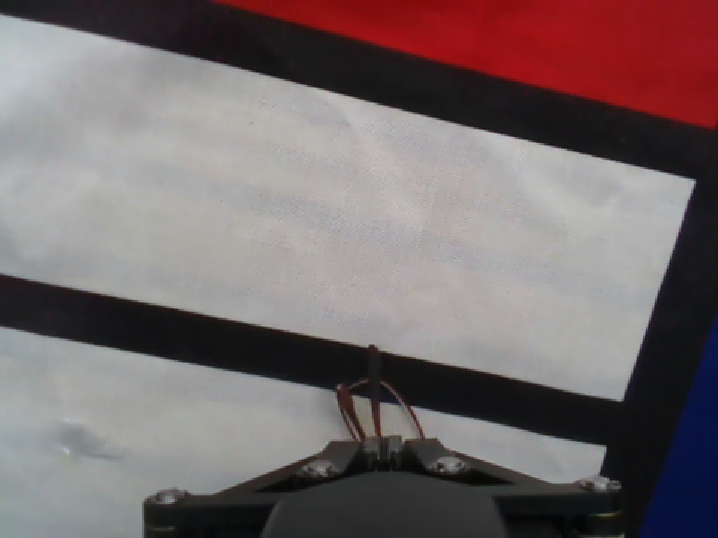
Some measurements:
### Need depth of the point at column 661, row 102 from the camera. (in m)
about 0.260 metres

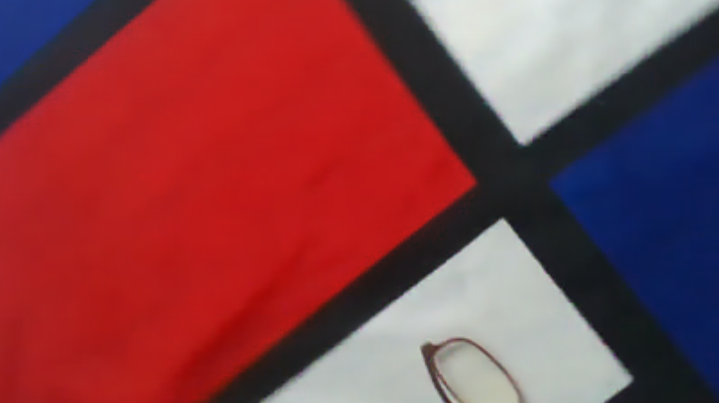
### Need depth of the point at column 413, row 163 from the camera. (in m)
about 0.386 metres

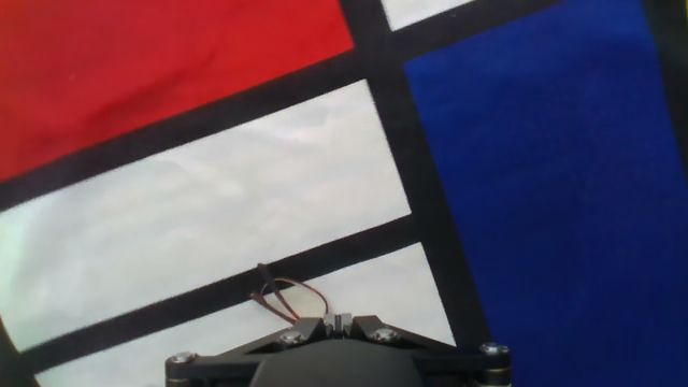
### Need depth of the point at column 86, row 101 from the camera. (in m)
about 0.323 metres

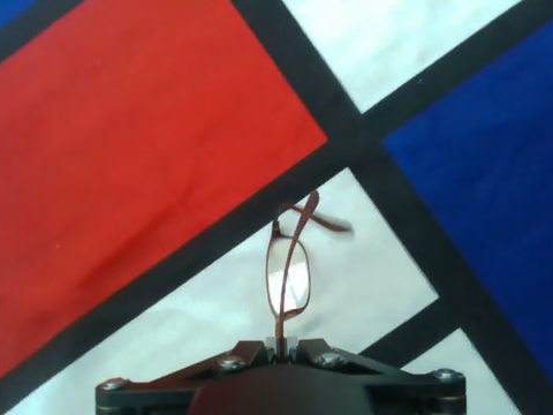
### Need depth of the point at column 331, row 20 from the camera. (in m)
about 0.327 metres

